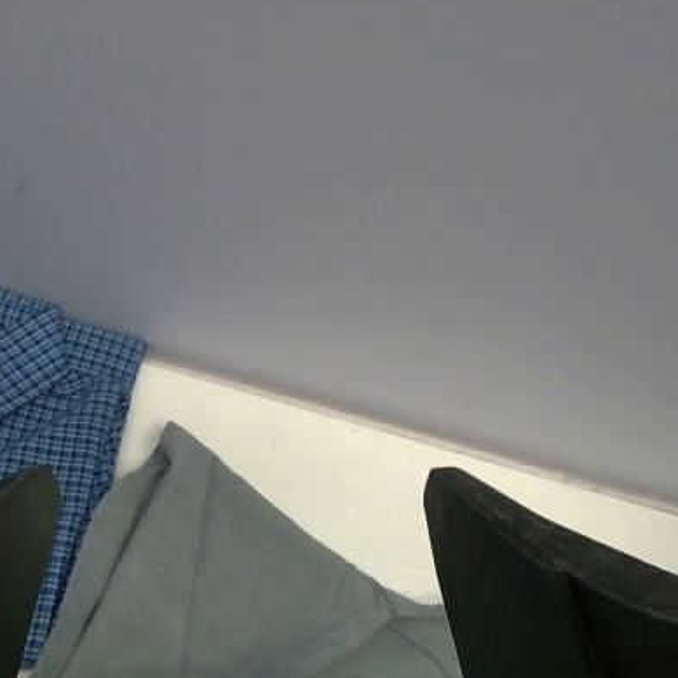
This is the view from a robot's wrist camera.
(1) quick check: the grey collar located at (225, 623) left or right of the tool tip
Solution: left
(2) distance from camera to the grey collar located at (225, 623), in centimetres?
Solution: 40.4 centimetres
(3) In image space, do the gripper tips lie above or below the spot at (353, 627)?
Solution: above
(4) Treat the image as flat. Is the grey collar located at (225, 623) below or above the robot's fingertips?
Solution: below
